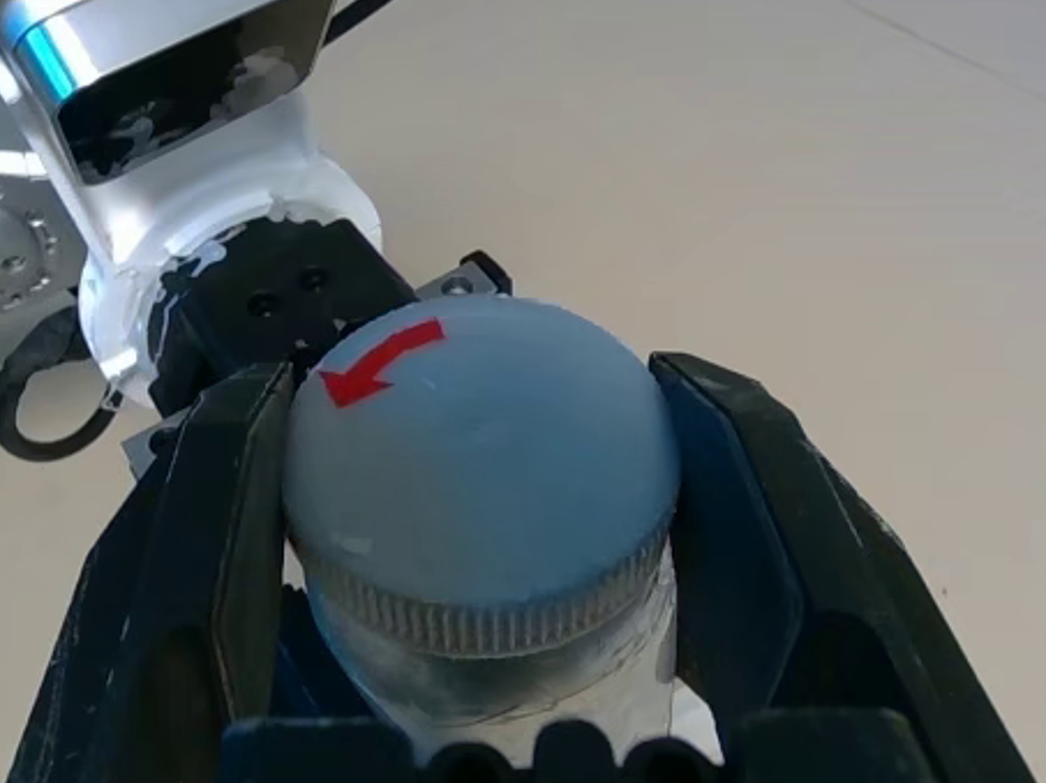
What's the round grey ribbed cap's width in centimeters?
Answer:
4.8
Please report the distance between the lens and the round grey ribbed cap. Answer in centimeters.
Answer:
11.2
